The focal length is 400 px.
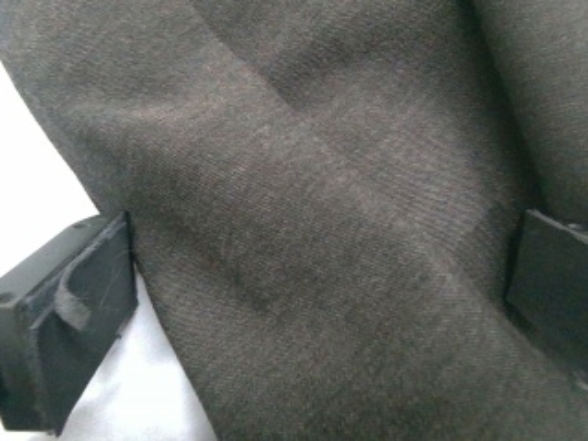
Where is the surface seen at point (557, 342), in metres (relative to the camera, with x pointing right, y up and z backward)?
(0.053, -0.025, -0.082)

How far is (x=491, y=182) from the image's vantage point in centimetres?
9.6

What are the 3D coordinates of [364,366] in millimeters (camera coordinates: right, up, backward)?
(14, -29, -80)

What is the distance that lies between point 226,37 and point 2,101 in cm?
7.7

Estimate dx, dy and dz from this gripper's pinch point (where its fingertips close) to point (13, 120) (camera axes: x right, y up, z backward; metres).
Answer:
(-0.090, 0.032, -0.005)

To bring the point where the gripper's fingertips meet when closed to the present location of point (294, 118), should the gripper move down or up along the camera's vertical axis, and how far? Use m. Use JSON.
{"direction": "up", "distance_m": 0.025}

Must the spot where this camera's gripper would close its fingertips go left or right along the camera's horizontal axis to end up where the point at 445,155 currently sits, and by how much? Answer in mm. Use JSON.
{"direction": "right", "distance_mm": 30}

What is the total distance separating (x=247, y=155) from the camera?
8.5 cm

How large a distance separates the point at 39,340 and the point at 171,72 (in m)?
0.07

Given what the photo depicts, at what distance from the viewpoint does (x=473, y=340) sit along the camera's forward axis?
80 mm

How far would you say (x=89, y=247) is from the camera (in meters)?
0.07

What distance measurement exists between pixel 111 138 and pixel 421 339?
0.08 metres

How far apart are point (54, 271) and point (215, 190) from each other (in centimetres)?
3.4

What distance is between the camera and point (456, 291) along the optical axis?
0.264 feet

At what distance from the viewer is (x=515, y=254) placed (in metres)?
0.09

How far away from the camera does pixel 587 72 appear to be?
0.08 meters

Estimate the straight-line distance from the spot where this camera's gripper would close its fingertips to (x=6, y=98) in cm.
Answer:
10.5

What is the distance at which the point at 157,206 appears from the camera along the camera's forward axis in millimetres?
88

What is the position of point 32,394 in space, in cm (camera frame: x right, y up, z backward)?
(-4.2, -2.8, -6.2)

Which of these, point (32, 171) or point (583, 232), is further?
point (32, 171)

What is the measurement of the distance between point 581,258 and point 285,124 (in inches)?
2.52

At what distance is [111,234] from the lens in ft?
0.27
